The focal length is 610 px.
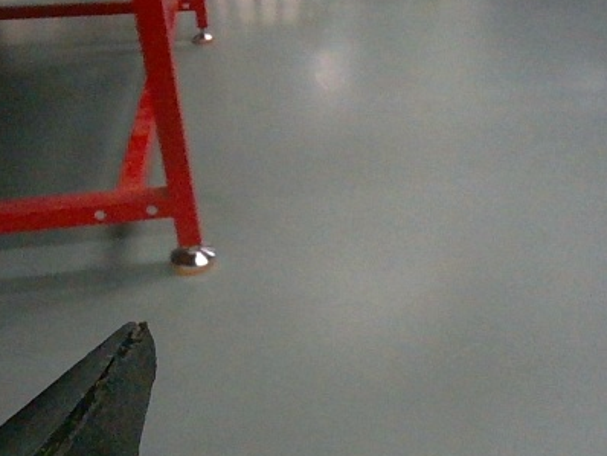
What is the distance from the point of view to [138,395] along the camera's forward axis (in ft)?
0.348

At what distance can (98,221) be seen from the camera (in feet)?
3.243

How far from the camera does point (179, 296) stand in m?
1.010

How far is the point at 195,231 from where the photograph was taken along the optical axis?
1.022m

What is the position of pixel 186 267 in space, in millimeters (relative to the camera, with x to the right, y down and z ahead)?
(-194, 68, 1050)

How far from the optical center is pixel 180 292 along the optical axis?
102.2cm

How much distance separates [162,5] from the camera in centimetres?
84.2

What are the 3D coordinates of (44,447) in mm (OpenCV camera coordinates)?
(-30, 26, 73)

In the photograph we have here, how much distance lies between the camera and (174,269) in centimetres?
106.9

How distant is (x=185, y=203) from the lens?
0.986 metres

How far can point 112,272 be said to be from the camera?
3.522 feet
